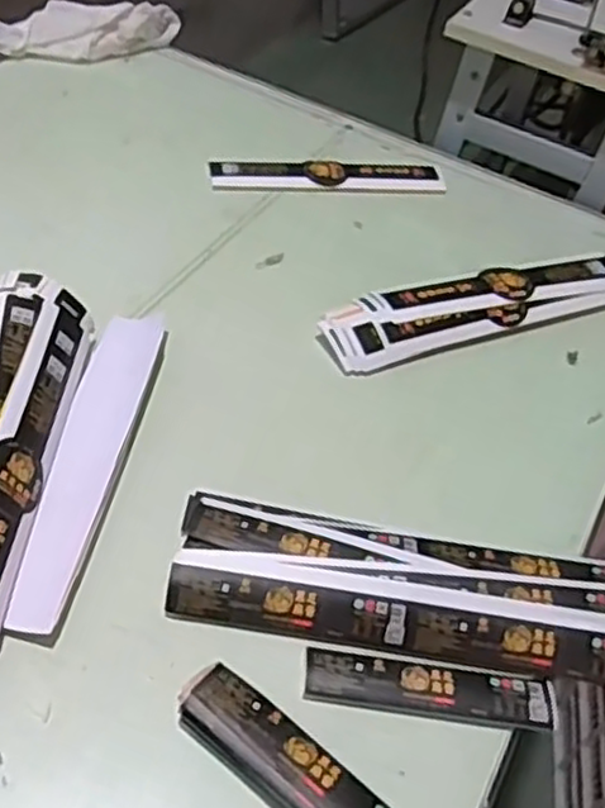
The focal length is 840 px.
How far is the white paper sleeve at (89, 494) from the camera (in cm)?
72.5
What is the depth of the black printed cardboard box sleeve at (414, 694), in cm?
62.4
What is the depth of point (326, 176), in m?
1.065
